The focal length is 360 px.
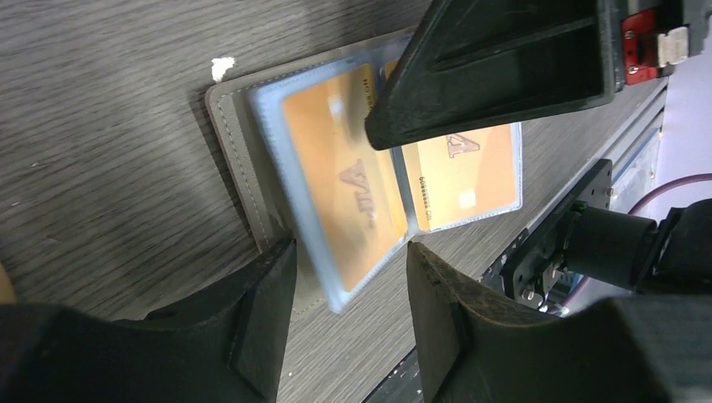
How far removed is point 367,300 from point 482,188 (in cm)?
8.5

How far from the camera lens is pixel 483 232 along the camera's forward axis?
257mm

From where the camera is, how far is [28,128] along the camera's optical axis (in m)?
0.094

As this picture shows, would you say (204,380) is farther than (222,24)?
No

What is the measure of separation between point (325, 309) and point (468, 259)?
12.2cm

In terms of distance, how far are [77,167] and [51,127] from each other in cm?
1.2

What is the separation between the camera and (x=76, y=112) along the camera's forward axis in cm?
10.0

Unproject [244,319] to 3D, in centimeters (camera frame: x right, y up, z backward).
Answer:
(-2.5, -2.6, -8.2)

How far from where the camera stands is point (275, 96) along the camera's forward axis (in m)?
0.122

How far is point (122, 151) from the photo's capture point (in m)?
0.109

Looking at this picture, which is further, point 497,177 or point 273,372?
point 497,177

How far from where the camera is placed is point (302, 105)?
0.130 metres

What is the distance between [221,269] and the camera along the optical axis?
0.137 metres

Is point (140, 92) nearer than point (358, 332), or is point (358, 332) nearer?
point (140, 92)

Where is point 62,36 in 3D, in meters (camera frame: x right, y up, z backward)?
(-0.077, 0.044, -0.095)

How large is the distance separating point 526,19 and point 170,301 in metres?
0.152

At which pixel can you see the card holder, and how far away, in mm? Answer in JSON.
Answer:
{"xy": [230, 143], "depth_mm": 126}

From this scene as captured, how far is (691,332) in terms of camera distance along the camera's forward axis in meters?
0.032
